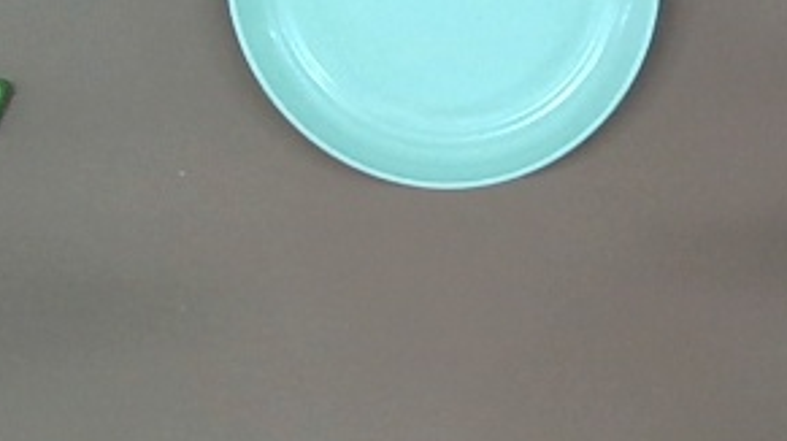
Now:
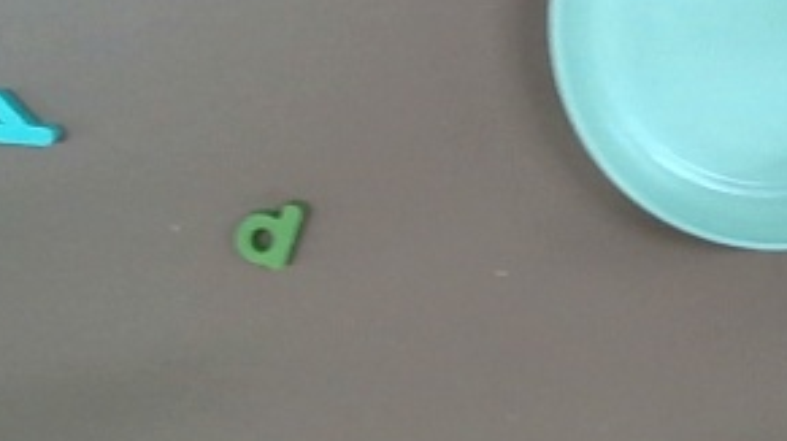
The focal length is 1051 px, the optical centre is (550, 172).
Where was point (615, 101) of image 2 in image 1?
[288, 31]
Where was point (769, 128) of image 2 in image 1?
[428, 78]
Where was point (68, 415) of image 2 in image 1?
out of view
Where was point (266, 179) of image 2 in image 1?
out of view
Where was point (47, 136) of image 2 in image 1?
out of view
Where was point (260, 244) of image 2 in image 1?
out of view
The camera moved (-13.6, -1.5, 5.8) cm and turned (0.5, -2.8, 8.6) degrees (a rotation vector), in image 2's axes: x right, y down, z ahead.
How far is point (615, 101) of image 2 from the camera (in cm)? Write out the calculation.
Same point in image 1: (288, 31)
Lens distortion: small
Without the rotation = (288, 31) rotated by (-0.5, 2.8, -8.6) degrees = (325, 78)
Parallax in x = 325 - 615 = -290 px
Pixels from centre = 325 - 550 = -225 px
Depth = (focal length × move right - pixels from centre × move ahead) / parallax = (1051 × (-13.6) - (-225) × 5.8) / (-290) = (-14293.6 - (-1305)) / (-290) = -12988.6 / (-290) = 44.8 cm
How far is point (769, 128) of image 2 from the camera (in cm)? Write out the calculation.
Same point in image 1: (428, 78)
Lens distortion: small
Without the rotation = (428, 78) rotated by (-0.5, 2.8, -8.6) degrees = (468, 103)
Parallax in x = 468 - 769 = -301 px
Pixels from centre = 468 - 550 = -82 px
Depth = (focal length × move right - pixels from centre × move ahead) / parallax = (1051 × (-13.6) - (-82) × 5.8) / (-301) = (-14293.6 - (-475.6)) / (-301) = -13818 / (-301) = 45.9 cm
